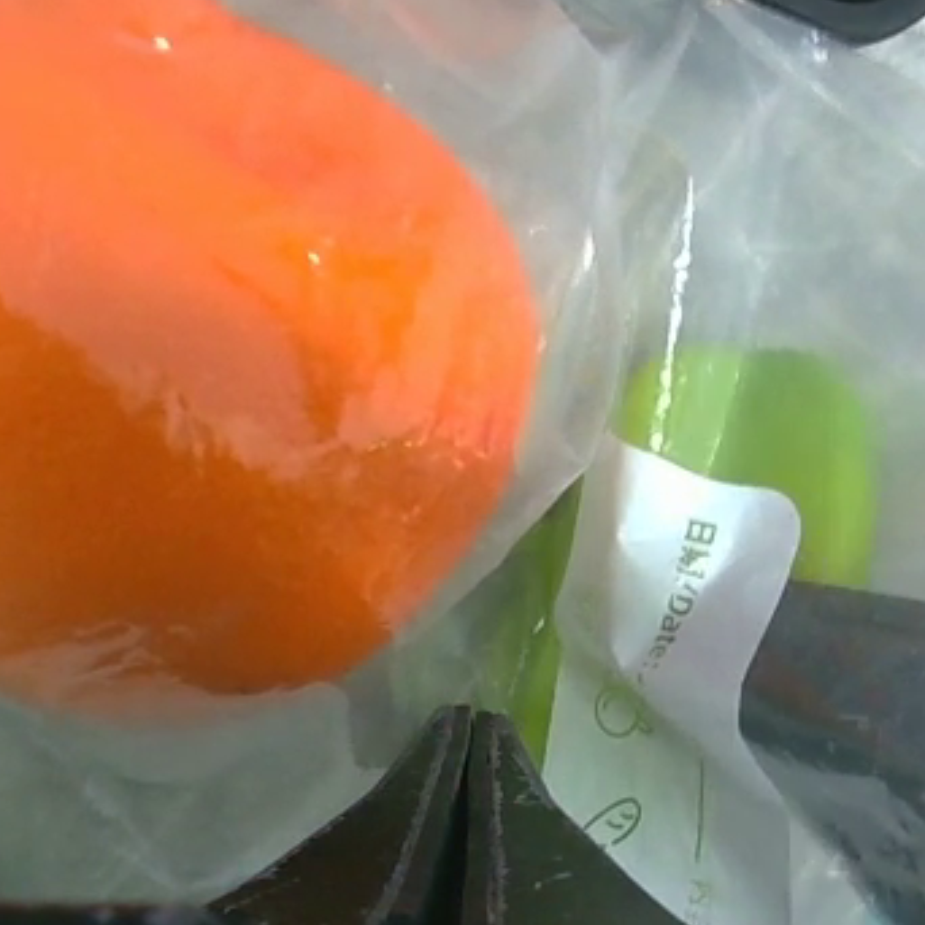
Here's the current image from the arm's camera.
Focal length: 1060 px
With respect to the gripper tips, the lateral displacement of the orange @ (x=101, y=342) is 3.4 cm left.
